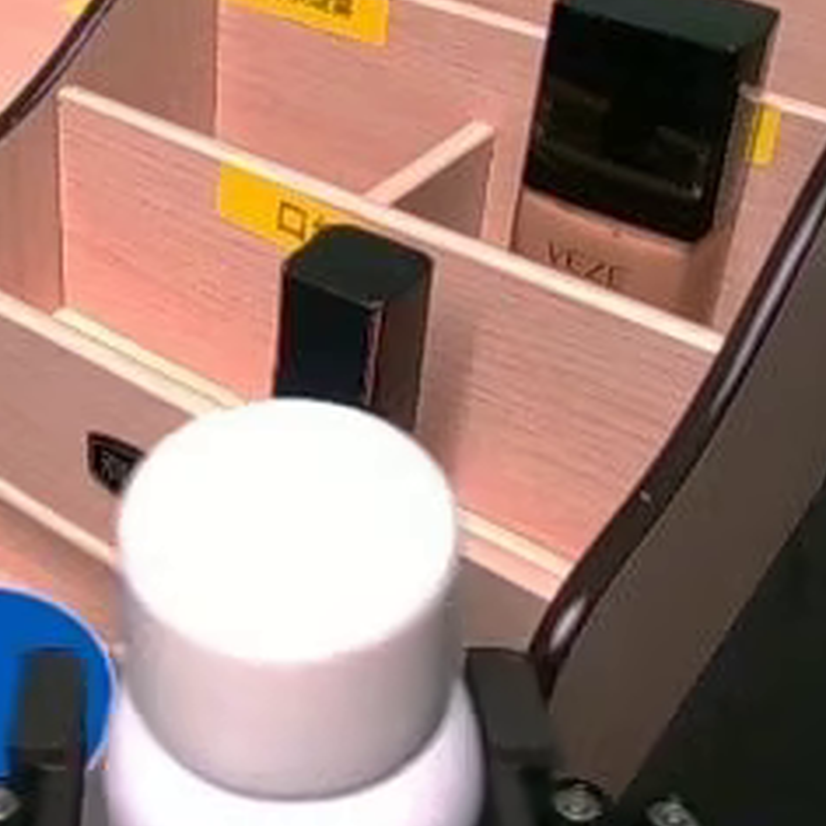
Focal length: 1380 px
the white cap at 285,526 width across:
3.0 cm
